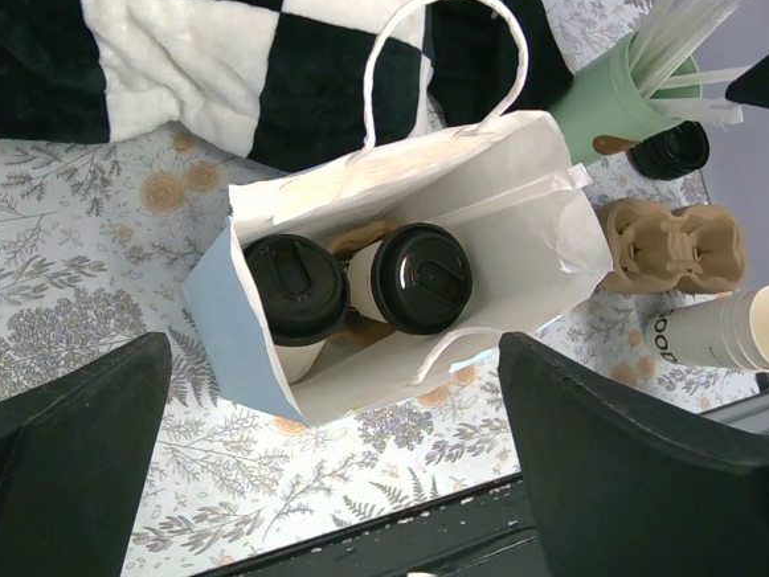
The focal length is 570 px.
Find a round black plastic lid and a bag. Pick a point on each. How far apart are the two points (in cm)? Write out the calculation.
Round black plastic lid: at (294, 266), depth ≈ 41.0 cm
Bag: at (481, 179), depth ≈ 42.2 cm
Offset in the image plane ≈ 15.2 cm
Depth offset = 42.2 − 41.0 = 1.2 cm
Total distance = √(offset in the image plane² + depth offset²) = √(15.2² + 1.2²) = 15.2 cm
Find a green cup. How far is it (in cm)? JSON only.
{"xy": [605, 117], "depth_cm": 60.1}
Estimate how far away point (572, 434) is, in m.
0.102
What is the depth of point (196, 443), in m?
0.500
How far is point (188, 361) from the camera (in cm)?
51.1
